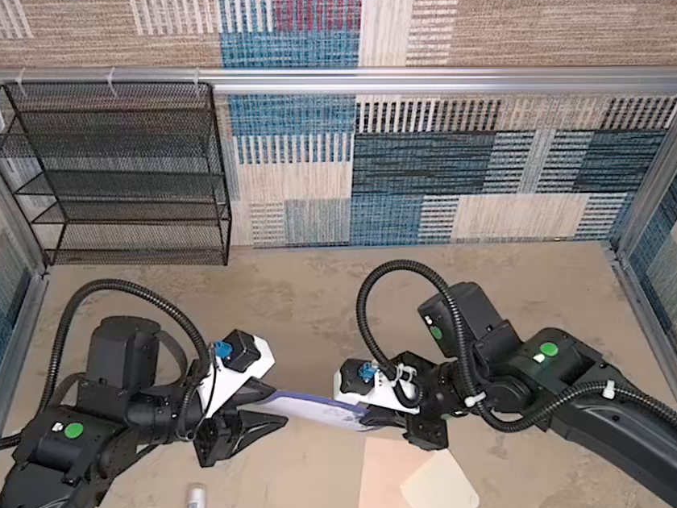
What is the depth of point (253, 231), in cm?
122.8
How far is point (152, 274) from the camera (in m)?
1.196
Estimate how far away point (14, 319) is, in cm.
119.2
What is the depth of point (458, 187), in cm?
115.9
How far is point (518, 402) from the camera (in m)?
0.536
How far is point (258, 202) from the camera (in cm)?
117.7
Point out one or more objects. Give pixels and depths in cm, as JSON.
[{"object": "pink envelope with open flap", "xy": [417, 495], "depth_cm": 91.2}, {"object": "white glue stick", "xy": [196, 496], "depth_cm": 89.7}, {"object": "black wire shelf rack", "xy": [107, 171], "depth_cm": 111.6}]
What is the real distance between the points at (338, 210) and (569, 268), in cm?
46.5
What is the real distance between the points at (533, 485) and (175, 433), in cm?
57.2
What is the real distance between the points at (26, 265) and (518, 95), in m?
0.982
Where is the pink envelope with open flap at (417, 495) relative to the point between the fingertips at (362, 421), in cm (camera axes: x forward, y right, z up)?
16.6, 9.7, -14.1
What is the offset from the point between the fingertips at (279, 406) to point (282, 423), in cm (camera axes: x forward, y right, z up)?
-1.7, 0.5, -1.6
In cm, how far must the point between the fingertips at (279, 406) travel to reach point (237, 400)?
4.9
